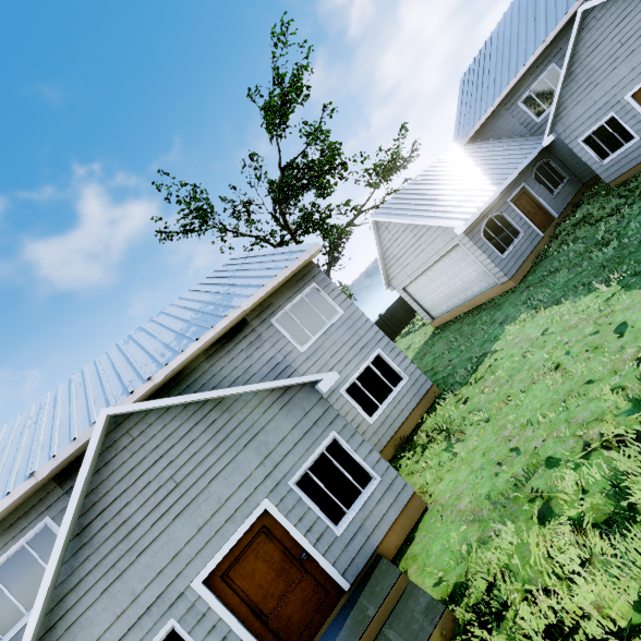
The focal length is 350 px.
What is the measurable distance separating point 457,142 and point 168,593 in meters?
22.9

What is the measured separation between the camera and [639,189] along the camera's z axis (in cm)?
1223

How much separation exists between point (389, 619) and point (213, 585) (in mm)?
2956

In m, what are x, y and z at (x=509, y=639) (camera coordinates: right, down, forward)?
(2.24, 3.78, 4.04)

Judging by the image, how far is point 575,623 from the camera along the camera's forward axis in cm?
383

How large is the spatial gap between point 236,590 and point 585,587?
204 inches

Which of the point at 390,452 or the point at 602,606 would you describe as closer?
the point at 602,606

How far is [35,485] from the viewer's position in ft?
24.8

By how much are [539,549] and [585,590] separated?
0.98 metres

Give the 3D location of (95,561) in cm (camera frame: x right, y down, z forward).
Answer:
(-360, 387, 550)

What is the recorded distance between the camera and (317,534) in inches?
254

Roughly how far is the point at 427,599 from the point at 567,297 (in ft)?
28.2

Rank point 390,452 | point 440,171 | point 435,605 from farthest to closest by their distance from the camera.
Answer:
1. point 440,171
2. point 390,452
3. point 435,605

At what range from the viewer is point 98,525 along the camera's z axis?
18.6 ft

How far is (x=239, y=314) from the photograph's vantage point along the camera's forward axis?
983cm

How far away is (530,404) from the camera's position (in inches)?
286

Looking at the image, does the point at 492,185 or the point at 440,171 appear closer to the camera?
the point at 492,185

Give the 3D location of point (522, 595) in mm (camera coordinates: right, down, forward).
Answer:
(2660, 3627, 4499)

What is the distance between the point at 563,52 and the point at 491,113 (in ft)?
11.5

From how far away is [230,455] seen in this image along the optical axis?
6503 millimetres

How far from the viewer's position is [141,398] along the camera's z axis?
8.68 meters

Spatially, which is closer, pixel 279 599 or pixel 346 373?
pixel 279 599

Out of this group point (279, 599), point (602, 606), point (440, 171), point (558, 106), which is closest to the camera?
point (602, 606)
